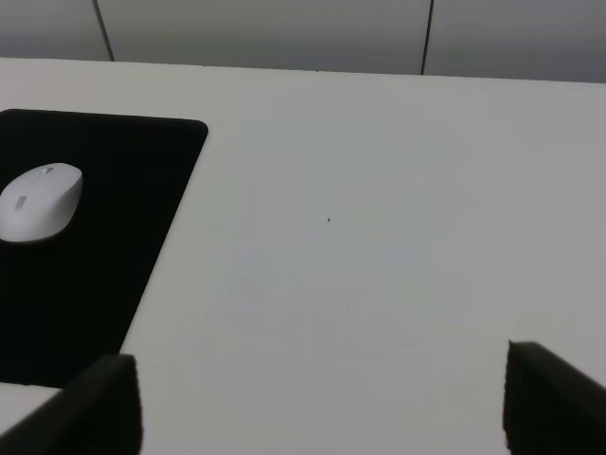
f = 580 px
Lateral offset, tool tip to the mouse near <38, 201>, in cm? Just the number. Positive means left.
22.0
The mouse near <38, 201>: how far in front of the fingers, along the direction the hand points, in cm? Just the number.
37.7
